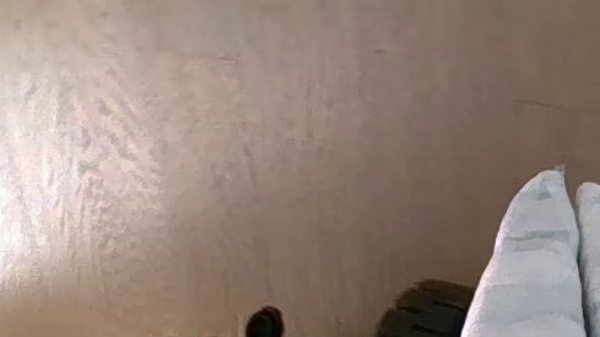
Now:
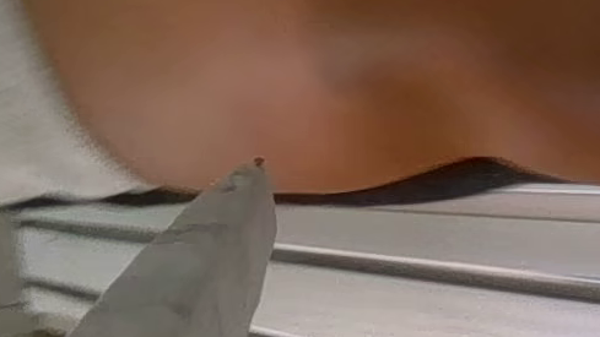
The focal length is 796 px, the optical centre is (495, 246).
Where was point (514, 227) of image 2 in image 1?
out of view
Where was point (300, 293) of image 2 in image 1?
out of view
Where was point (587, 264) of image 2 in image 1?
out of view
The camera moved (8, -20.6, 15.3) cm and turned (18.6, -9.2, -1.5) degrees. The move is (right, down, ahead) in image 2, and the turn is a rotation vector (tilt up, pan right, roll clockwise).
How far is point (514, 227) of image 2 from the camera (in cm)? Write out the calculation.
Match in image 1: out of view, so can't triangulate
Depth ≈ 29.4 cm
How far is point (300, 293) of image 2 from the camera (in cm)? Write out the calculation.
Match in image 1: out of view, so can't triangulate
Depth ≈ 37.6 cm
